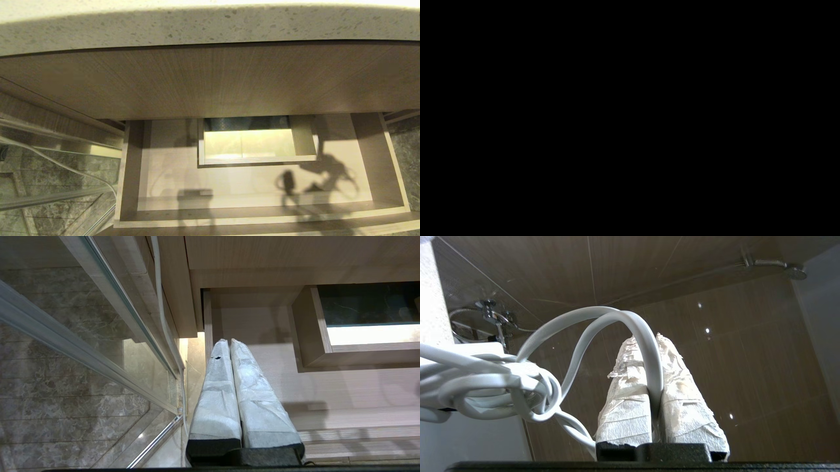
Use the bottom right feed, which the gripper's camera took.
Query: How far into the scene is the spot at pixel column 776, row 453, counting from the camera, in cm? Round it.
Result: Roughly 133 cm from the viewpoint.
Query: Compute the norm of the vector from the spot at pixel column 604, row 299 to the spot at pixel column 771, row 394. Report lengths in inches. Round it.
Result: 47 in
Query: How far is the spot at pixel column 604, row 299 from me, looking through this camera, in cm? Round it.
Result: The spot at pixel column 604, row 299 sits about 106 cm away.
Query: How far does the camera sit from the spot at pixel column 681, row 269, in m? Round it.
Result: Close to 0.97 m.
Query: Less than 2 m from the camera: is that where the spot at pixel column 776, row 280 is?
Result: yes
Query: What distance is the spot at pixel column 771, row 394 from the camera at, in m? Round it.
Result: 1.36 m or so.
